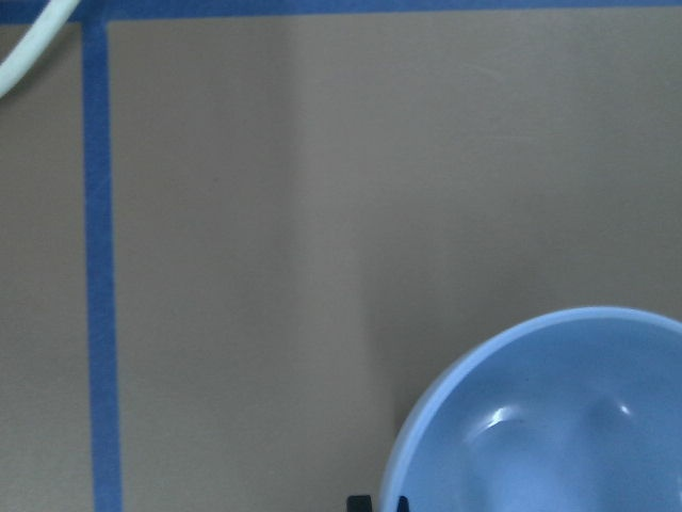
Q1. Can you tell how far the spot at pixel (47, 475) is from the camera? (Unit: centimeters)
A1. It's 18 cm away.

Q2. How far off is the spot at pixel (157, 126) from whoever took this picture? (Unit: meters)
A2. Roughly 0.19 m.

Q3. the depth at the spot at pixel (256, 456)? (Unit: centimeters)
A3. 18 cm from the camera.

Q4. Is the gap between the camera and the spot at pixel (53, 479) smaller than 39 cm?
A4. yes

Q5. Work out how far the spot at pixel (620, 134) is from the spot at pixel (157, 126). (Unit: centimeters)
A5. approx 19 cm

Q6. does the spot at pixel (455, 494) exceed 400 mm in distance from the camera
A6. no

